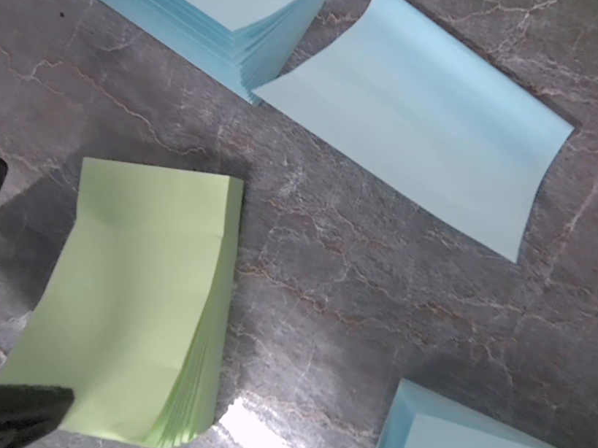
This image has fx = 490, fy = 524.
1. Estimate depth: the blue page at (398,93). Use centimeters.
Around 16.0 cm.
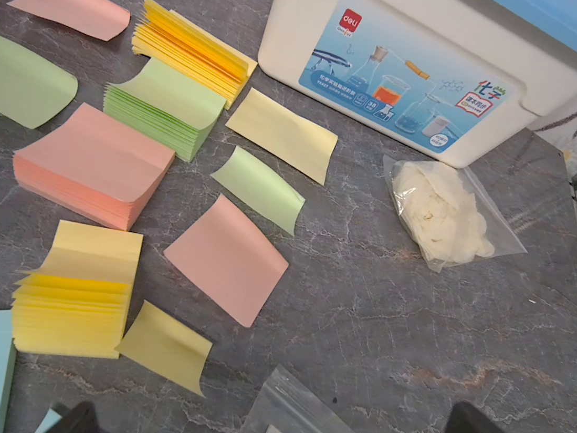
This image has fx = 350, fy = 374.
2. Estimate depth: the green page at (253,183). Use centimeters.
Around 31.9 cm.
